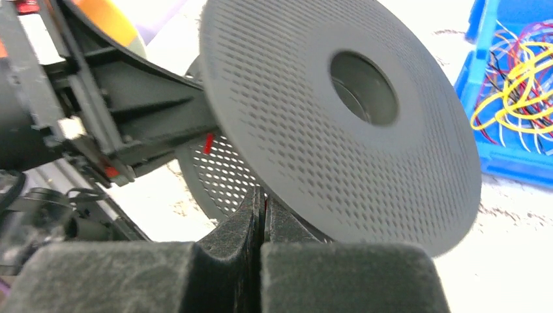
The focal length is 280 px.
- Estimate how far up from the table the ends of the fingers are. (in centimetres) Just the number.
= 19.7
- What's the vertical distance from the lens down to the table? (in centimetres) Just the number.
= 33.4
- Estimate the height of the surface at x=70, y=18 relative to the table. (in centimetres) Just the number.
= 26.2
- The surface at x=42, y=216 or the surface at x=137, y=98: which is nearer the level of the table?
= surface at x=42, y=216
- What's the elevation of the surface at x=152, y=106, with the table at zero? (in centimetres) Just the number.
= 22.6
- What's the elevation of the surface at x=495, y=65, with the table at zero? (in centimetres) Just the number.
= 1.6
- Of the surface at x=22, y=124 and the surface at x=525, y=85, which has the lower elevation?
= surface at x=525, y=85
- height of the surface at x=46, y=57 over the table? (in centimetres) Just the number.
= 26.7
